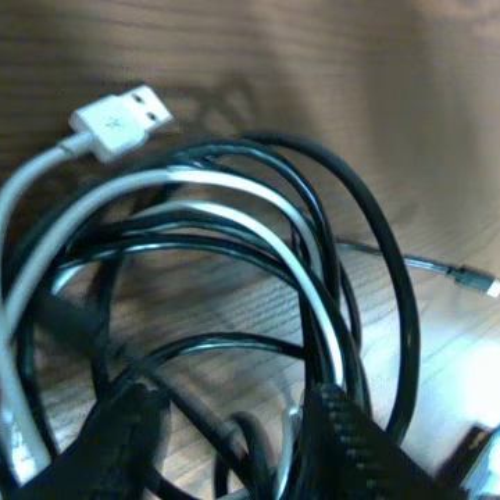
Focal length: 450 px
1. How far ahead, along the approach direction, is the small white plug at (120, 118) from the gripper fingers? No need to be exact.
about 54 mm
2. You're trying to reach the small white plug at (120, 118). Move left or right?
left
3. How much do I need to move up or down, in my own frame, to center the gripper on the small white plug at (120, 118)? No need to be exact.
51 mm up
